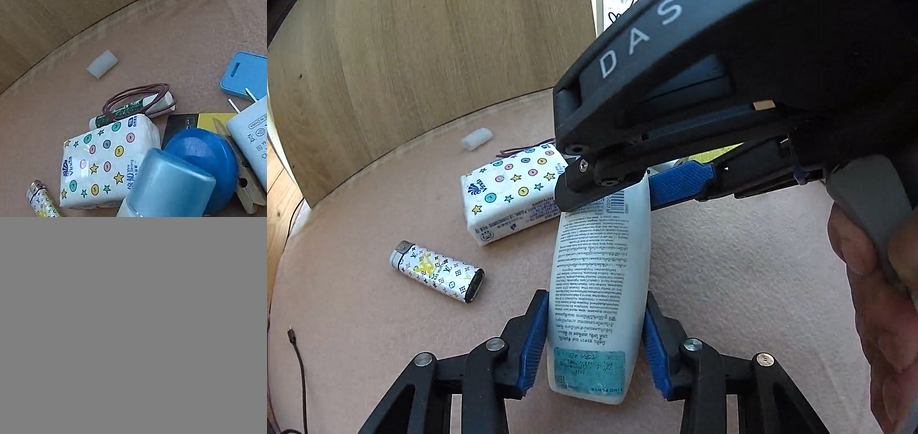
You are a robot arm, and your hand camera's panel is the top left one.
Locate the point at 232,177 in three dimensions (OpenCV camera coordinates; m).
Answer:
(0.049, 0.032, 0.106)

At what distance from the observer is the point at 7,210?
24.4cm

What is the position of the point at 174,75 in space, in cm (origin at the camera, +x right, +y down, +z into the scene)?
(3.2, -2.7, 18.9)

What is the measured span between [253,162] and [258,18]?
0.442 ft

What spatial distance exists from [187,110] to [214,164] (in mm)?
63

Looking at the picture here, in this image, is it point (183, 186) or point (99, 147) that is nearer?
point (183, 186)

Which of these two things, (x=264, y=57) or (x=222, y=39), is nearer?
(x=264, y=57)

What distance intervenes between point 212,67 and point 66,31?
9.51 inches

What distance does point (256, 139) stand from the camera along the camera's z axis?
0.348 feet

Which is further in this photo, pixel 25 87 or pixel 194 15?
pixel 25 87

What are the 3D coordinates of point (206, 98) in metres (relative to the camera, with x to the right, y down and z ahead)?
(0.051, -0.008, 0.162)

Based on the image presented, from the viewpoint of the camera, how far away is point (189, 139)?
4.72 inches

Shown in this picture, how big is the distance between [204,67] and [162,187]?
11.6 centimetres

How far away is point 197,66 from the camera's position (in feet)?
0.591

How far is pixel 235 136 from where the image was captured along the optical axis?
0.115 metres

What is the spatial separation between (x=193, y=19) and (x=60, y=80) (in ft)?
0.586

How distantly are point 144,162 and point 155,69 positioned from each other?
119 mm

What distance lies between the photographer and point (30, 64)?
15.08 inches

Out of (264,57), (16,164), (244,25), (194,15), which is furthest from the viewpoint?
(16,164)

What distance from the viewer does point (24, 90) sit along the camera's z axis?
0.361 metres

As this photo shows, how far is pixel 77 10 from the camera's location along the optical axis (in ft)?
1.008

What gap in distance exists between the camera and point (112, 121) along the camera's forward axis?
17.8cm

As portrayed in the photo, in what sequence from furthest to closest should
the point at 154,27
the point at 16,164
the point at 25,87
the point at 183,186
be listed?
the point at 25,87 > the point at 16,164 > the point at 154,27 > the point at 183,186
